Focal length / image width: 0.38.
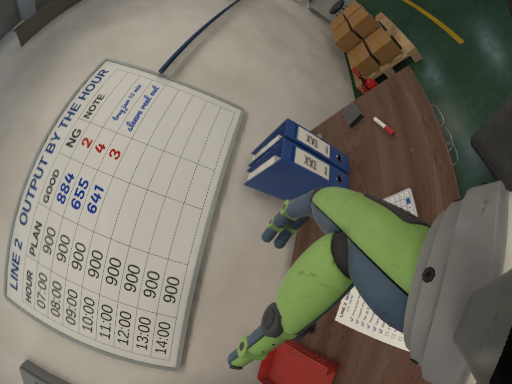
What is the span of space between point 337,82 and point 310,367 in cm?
207.2

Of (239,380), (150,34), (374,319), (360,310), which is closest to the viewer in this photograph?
(374,319)

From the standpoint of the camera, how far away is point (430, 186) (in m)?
0.381

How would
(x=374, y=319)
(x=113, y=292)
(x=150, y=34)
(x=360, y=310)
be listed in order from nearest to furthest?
(x=374, y=319), (x=360, y=310), (x=113, y=292), (x=150, y=34)

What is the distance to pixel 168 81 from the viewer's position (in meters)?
0.763

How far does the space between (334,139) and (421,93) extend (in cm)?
46.9

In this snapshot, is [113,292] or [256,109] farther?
[256,109]

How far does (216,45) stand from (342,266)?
135.2 centimetres

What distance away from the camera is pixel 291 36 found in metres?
1.437

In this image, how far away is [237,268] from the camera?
0.733 meters

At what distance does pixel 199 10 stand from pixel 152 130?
1.225m

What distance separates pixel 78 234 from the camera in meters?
0.471

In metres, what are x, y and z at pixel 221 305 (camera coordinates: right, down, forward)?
(-0.135, 0.445, 0.664)

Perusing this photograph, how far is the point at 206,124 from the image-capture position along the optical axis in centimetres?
80.5

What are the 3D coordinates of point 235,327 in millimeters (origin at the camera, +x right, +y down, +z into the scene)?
(-84, 557, 660)

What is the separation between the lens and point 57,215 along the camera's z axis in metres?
0.438

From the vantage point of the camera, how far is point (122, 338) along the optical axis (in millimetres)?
442

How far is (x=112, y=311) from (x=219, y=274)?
1.471ft

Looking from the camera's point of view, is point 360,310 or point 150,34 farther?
point 150,34

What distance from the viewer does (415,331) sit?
1.10 inches

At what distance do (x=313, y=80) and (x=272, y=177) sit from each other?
1139mm

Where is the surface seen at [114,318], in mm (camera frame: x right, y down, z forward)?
(-505, 451, 455)
